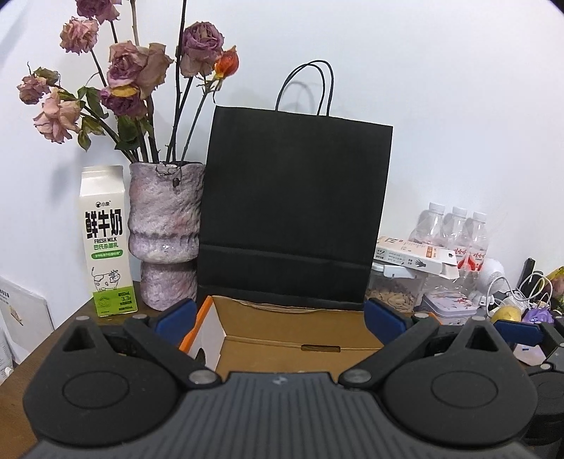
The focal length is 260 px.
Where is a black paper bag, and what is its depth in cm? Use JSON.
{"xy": [292, 200], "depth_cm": 35.6}
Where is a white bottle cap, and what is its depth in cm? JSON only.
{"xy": [437, 208], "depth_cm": 43.4}
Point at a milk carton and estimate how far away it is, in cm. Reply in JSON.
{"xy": [102, 190], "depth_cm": 31.1}
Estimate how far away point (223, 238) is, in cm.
37.0
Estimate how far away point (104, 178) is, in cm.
32.2
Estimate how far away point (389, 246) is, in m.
0.40
